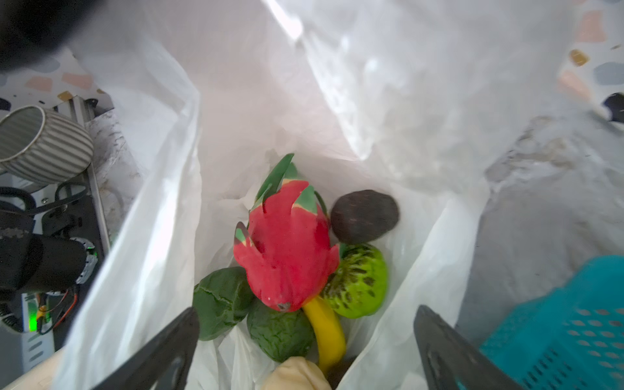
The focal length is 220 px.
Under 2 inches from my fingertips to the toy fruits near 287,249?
No.
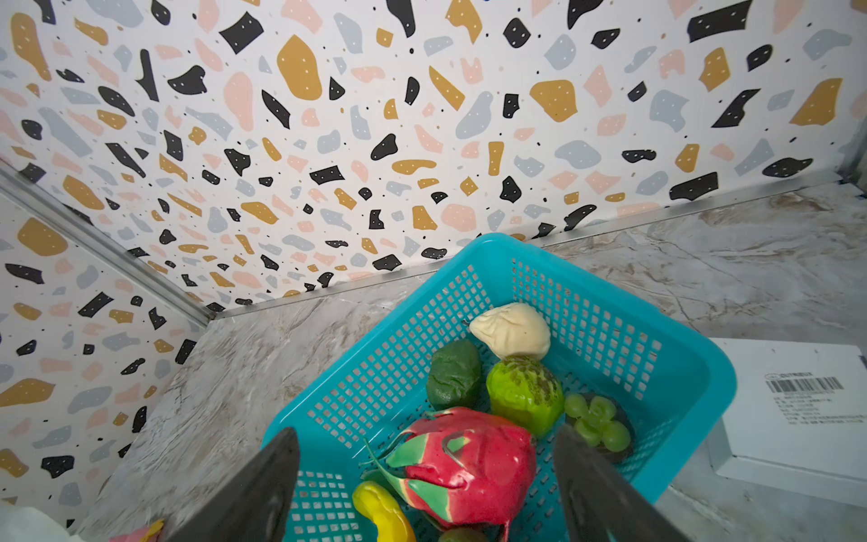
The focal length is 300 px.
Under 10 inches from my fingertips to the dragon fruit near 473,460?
Yes.
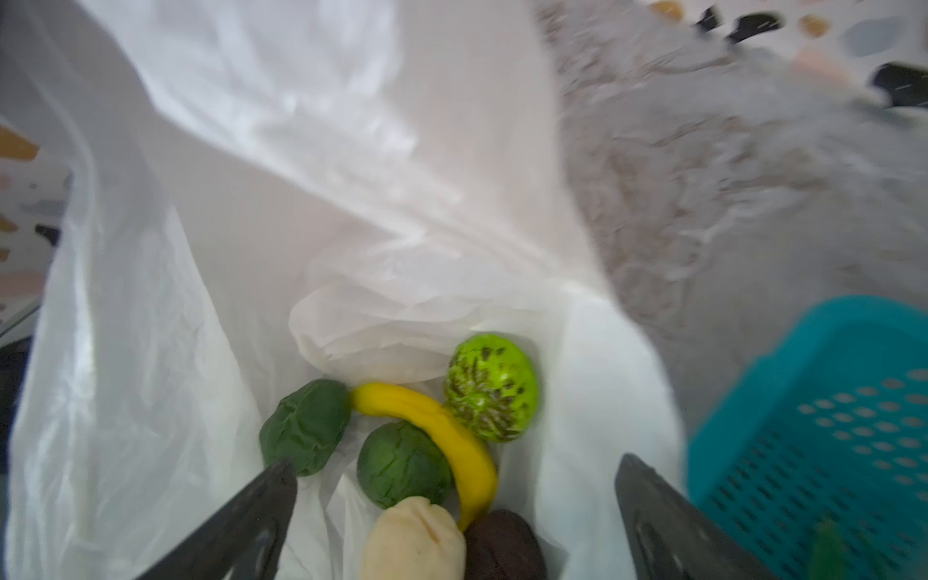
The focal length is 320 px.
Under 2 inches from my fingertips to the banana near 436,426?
No.
